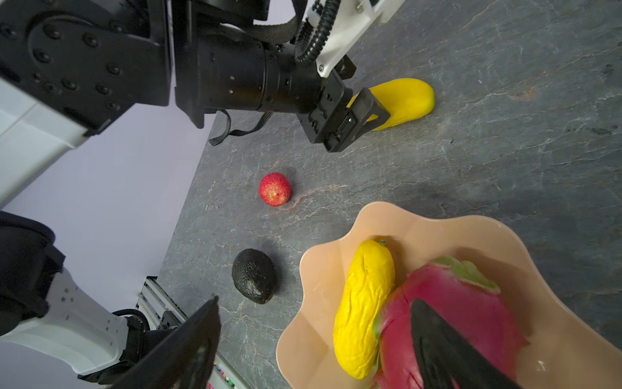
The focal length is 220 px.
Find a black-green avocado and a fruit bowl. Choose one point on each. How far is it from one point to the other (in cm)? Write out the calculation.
Black-green avocado: pixel (253, 274), depth ≈ 32.5 cm
Fruit bowl: pixel (569, 357), depth ≈ 13.3 cm
Difference across the image ≈ 24.7 cm
Depth difference = 32.5 − 13.3 = 19.2 cm
Distance = √(difference across the image² + depth difference²) = √(24.7² + 19.2²) = 31.3 cm
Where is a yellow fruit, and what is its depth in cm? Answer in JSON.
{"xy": [405, 96], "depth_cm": 26.6}
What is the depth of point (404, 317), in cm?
15.4
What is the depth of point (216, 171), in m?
0.623
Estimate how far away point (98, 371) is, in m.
0.349
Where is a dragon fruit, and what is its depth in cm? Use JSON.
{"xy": [450, 284], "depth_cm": 14.7}
